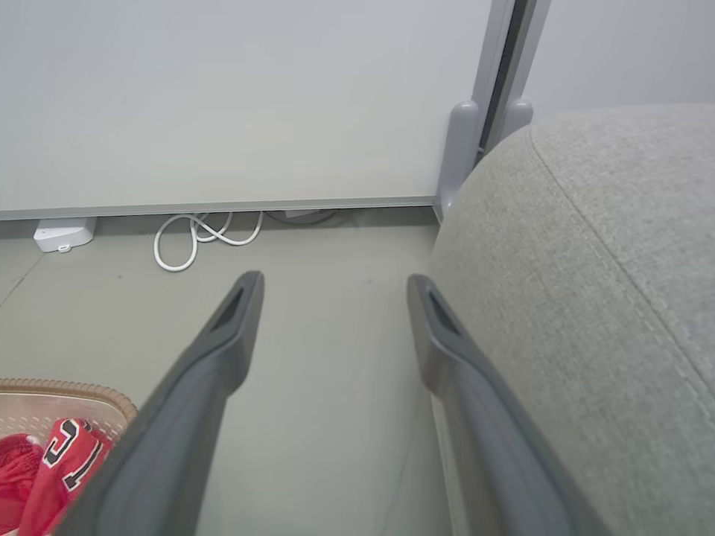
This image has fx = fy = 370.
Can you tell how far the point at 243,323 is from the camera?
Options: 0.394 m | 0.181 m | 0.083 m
0.083 m
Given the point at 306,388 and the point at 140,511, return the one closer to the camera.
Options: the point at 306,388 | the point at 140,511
the point at 140,511
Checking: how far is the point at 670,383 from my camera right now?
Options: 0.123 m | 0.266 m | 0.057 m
0.123 m
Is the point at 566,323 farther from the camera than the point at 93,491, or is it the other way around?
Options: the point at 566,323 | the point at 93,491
the point at 566,323
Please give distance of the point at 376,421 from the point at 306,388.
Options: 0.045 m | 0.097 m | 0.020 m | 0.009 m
0.097 m
